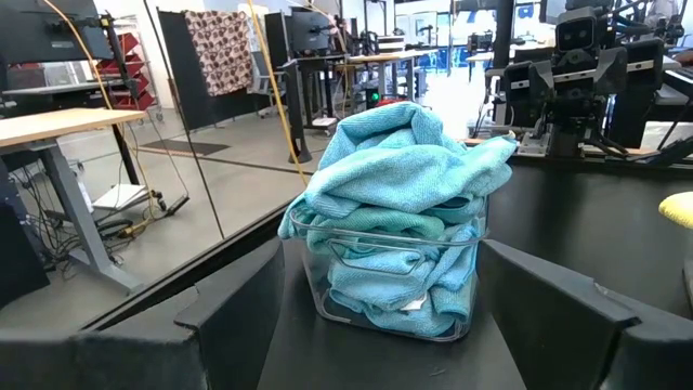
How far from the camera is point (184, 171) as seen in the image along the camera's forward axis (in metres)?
3.63

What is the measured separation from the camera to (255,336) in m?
0.08

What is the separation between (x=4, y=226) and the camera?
69.77 inches

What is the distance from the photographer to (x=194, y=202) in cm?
291.3

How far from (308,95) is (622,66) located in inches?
165.16

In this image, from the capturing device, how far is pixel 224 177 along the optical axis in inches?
135.71

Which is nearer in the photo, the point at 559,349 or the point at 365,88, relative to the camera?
the point at 559,349

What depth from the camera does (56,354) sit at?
0.115 ft

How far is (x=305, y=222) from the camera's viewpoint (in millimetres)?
320

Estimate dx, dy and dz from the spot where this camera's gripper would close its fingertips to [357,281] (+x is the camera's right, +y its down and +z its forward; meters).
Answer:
(-0.003, 0.053, 0.196)

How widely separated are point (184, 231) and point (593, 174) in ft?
8.04

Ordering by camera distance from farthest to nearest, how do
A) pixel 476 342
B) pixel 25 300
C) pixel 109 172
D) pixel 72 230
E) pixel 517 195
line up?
pixel 109 172 > pixel 72 230 > pixel 25 300 > pixel 517 195 > pixel 476 342

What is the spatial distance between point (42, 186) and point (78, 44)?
0.89 meters

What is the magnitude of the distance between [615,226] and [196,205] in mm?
2880

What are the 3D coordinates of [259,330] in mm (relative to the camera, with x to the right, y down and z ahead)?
(-22, 32, 85)

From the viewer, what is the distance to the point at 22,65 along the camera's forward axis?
1.89 m

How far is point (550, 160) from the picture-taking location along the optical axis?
2.081ft

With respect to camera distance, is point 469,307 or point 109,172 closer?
point 469,307

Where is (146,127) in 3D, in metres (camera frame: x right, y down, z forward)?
(-2.736, -0.967, 4.693)

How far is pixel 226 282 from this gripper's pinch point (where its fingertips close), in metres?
0.05

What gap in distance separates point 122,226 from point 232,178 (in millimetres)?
1162

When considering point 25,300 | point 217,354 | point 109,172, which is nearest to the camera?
point 217,354

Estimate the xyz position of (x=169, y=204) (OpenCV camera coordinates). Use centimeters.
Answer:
(-147.4, 4.4, 285.6)

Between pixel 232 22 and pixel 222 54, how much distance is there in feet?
1.44

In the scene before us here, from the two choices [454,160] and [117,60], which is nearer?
[454,160]

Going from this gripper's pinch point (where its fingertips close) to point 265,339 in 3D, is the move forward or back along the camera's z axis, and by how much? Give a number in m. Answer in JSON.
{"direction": "back", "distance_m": 0.020}

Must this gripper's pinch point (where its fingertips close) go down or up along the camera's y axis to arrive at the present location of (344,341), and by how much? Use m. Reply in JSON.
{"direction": "down", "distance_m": 0.103}
